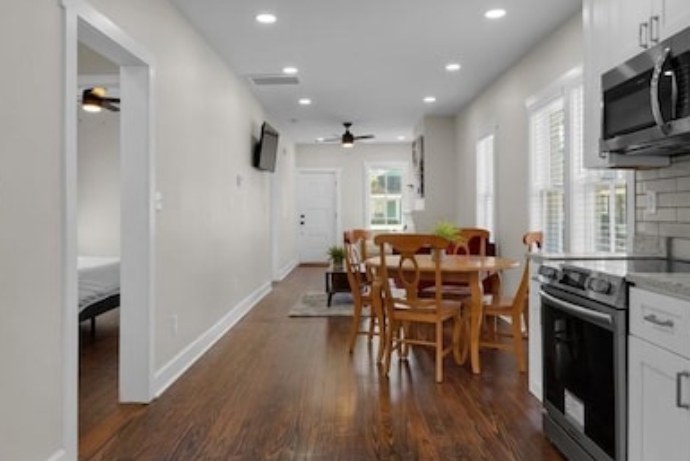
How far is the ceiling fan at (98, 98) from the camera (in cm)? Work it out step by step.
Endpoints: (81, 101), (120, 101)
Physical span: about 35.1 cm
Span in pixels = 120 - 81 = 39 px
Focal length: about 520 px
Depth = focal length * physical span / span in pixels = 520 * 35.1 / 39 = 468.0 cm
